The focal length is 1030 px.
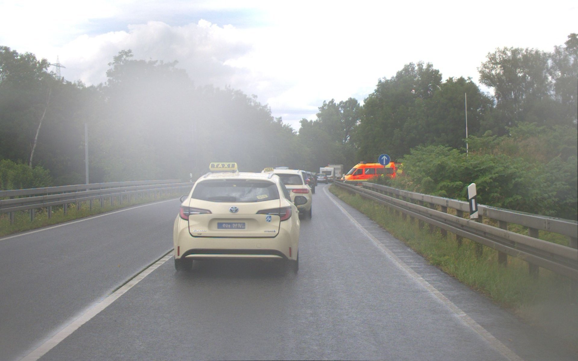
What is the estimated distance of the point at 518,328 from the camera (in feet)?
32.6

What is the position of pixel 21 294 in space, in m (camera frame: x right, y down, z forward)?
(-3.11, 1.37, 12.08)

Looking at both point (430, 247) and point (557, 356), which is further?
point (430, 247)

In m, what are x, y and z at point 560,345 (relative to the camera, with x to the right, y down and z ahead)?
(2.41, 1.48, 9.09)

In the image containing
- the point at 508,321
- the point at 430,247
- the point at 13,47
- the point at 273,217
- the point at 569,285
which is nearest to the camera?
the point at 508,321

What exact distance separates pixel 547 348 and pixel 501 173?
103 ft

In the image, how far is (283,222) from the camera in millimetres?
13610

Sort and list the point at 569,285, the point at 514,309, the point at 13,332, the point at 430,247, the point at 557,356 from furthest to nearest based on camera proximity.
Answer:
the point at 430,247 → the point at 569,285 → the point at 514,309 → the point at 13,332 → the point at 557,356

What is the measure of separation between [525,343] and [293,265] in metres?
5.10

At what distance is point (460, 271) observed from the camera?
14659 millimetres

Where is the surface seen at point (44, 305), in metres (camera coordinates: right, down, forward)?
(-2.65, 1.39, 11.28)

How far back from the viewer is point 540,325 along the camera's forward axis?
9987 mm

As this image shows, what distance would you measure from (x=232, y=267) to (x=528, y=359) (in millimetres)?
5789

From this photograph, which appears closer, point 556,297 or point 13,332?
point 13,332

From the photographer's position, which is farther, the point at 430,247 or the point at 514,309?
the point at 430,247

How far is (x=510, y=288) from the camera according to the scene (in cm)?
1195

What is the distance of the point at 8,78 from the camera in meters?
79.7

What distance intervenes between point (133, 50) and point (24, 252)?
59.1 m

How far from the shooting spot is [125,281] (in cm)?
1362

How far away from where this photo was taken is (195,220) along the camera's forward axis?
13.6 m

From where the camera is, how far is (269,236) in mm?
13532

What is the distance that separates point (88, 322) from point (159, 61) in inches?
2614

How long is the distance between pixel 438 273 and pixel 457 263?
1.17 metres
